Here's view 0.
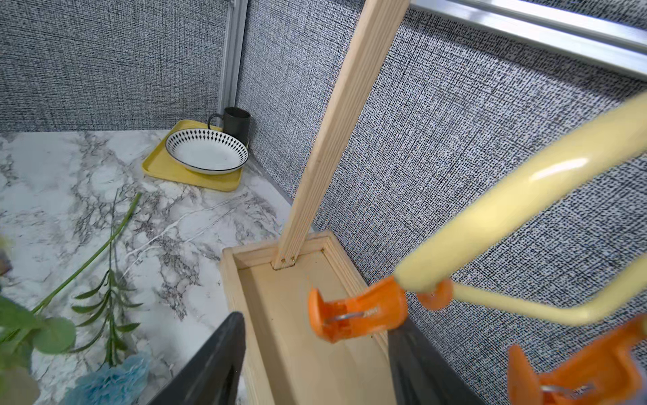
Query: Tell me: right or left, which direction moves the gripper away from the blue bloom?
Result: right
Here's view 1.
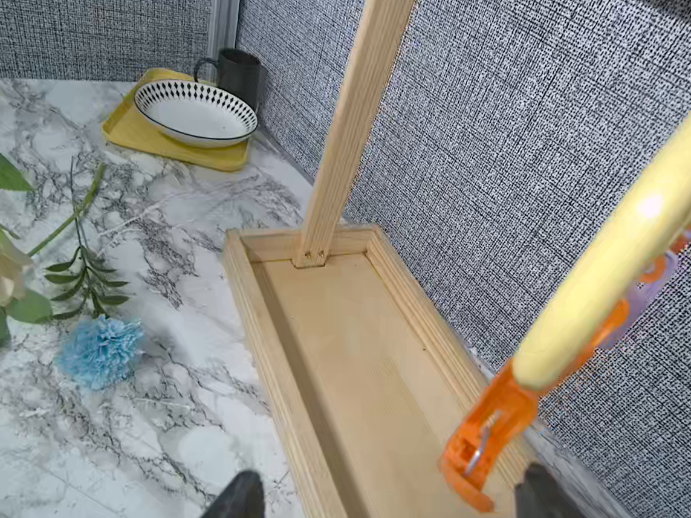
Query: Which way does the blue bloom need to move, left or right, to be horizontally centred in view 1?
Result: right
